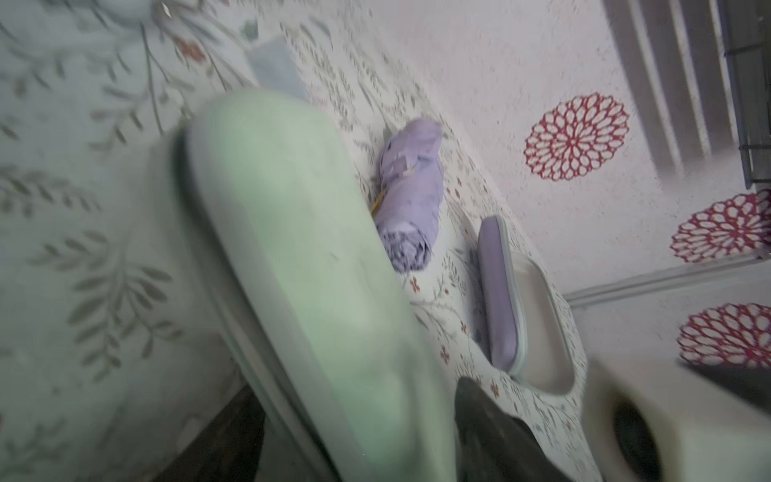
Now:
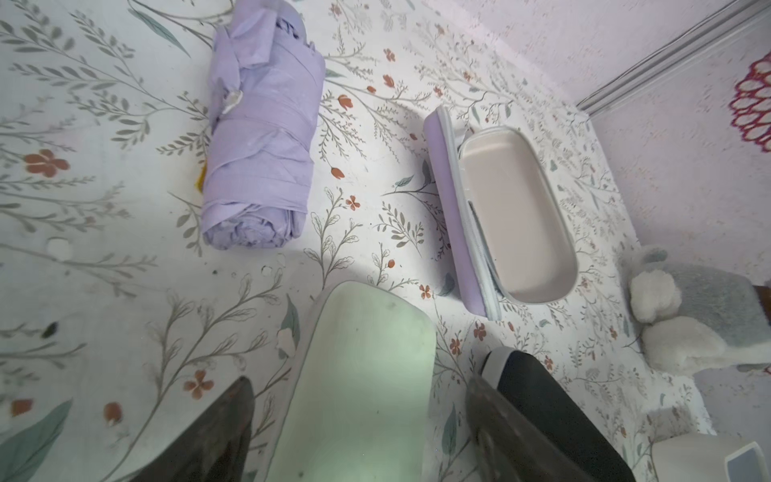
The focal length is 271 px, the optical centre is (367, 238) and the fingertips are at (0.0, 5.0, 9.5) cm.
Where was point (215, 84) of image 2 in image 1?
[397, 158]
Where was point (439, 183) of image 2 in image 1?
[488, 263]
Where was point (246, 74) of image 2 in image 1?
[417, 160]
